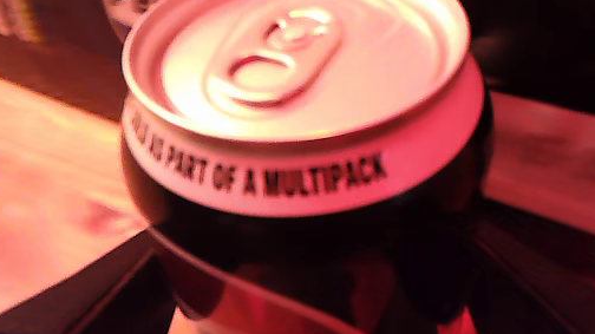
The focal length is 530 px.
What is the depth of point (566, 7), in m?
0.118
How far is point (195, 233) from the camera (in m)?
0.076
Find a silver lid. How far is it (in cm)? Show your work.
Location: (293, 46)
Opposite edges: (123, 60), (469, 34)
Size in the image = √((469 − 123)² + (60 − 34)²) = 347 px
Physical size ≈ 5.4 cm
Distance from the camera = focal length × physical size ÷ size in the image = 530 × 5.4 ÷ 347 = 8.2 cm
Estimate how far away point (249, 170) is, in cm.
7.1
